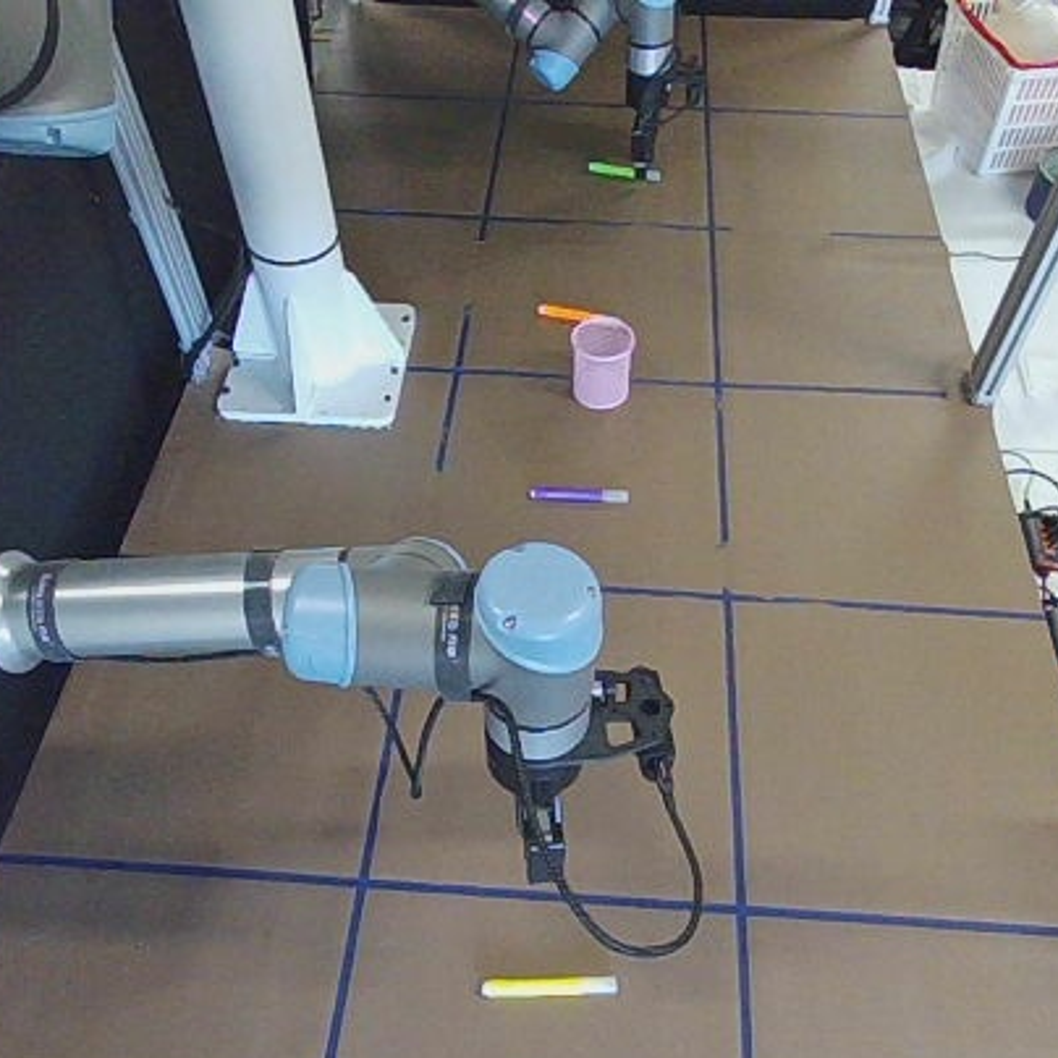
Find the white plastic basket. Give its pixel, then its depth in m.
(1014, 74), 1.799 m
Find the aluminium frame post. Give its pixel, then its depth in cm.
(983, 383), 141.0 cm
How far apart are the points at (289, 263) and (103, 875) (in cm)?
79.4
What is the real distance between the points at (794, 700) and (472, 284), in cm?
89.7
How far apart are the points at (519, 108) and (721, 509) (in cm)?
109.3
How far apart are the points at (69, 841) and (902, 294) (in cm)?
145.0
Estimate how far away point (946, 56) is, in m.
2.030
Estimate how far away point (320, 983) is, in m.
0.965
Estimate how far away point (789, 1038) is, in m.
0.935
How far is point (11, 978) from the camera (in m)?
0.970
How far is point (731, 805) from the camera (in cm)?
107.1
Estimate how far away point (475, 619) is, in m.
0.576
